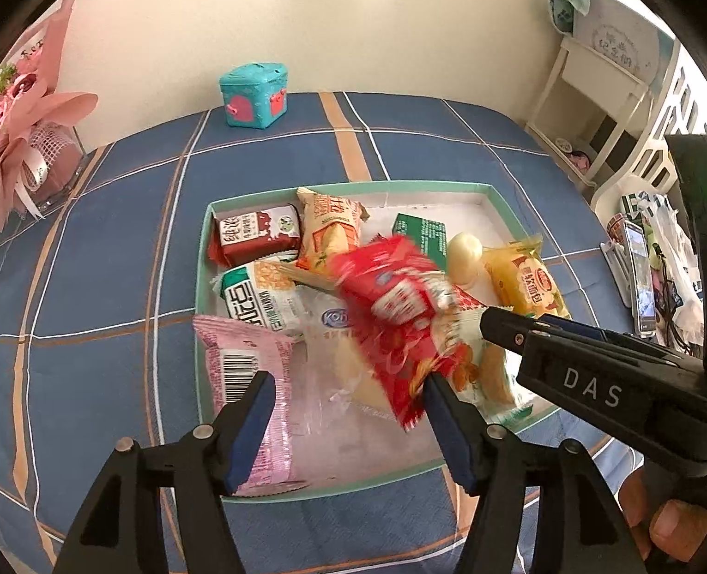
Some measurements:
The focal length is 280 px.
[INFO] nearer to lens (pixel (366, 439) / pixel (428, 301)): Pixel (428, 301).
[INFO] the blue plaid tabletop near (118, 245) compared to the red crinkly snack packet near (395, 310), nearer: The red crinkly snack packet.
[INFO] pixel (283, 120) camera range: 13.7 inches.
